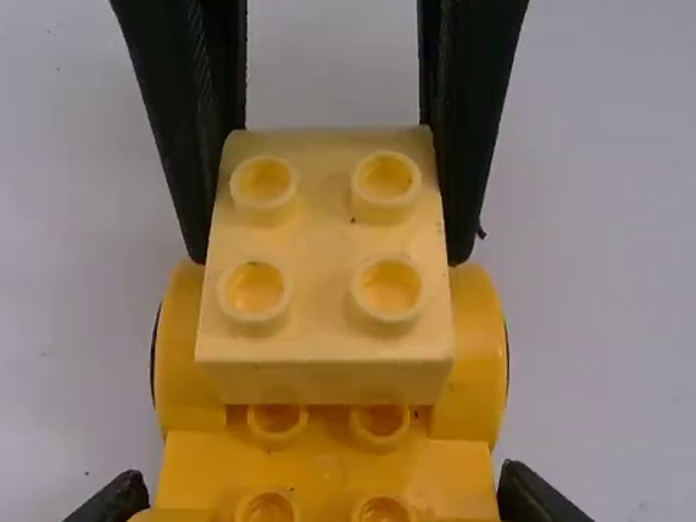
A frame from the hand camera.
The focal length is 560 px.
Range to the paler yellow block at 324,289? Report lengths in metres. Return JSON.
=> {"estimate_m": 0.074}
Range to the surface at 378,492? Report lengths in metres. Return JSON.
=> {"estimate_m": 0.078}
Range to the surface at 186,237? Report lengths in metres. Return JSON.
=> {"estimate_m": 0.084}
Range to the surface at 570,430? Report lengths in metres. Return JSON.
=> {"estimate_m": 0.114}
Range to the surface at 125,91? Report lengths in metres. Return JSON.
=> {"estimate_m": 0.181}
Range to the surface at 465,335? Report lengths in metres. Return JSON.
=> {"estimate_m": 0.089}
